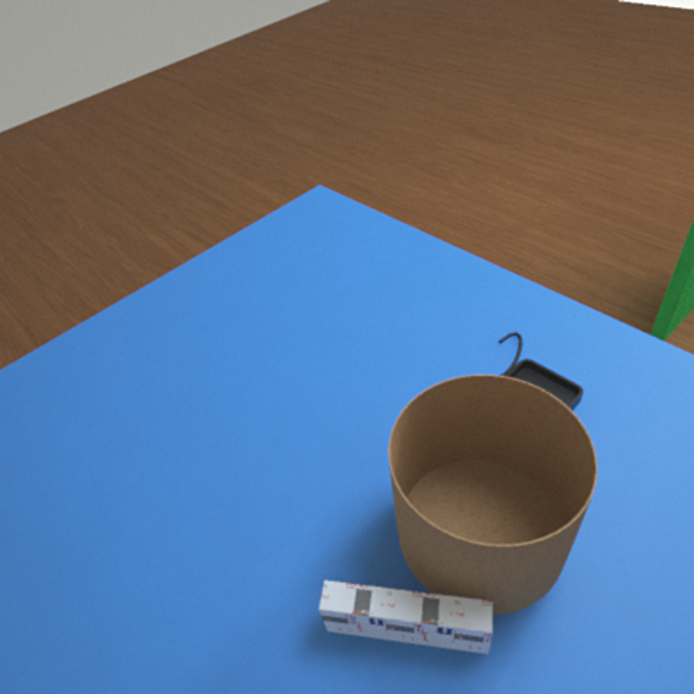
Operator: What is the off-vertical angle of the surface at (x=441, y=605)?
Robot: About 90 degrees
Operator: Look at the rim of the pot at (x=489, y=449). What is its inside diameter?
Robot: About 0.210 metres
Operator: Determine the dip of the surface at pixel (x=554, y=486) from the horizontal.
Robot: About 89 degrees
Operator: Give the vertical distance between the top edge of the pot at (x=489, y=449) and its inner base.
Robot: About 0.178 metres
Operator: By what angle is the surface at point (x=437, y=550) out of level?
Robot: About 90 degrees
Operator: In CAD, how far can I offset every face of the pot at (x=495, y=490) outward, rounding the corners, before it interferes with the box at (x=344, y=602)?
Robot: About 0.009 metres
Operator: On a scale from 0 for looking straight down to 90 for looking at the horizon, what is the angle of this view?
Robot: About 45 degrees
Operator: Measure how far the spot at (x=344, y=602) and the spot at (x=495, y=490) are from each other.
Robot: About 0.263 metres
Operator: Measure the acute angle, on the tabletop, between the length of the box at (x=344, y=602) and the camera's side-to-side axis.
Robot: About 9 degrees
